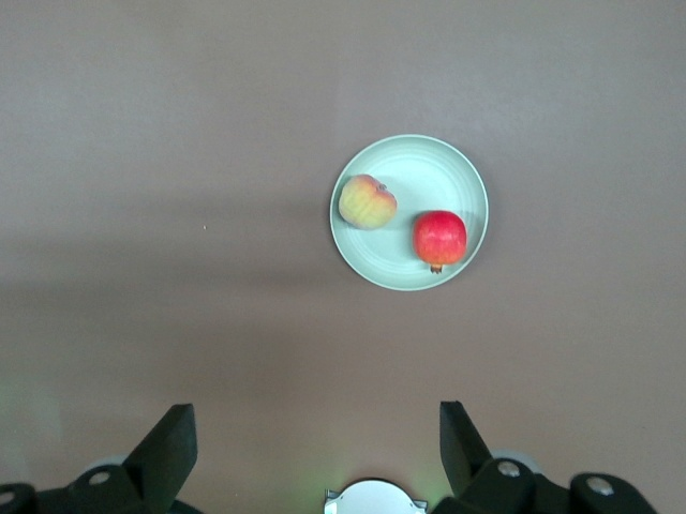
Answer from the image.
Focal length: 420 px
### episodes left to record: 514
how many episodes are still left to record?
514 episodes

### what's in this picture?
A pale green plate with a red pomegranate and a yellow-red fruit like a peach or apple sits on a grey-brown surface, with dark gripper fingers at the bottom edge.

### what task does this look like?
Probably picking or placing fruit on a plate

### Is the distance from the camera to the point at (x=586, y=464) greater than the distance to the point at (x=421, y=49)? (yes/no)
yes

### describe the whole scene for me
Looking down at a plain grey-brown surface, there's a round pale mint plate holding two fruits, one yellow with a reddish blush and one red like a pomegranate. Two black gripper fingers and a rounded white part show along the bottom edge. Soft shadows fall across the left side, and the rest of the surface is mostly bare.

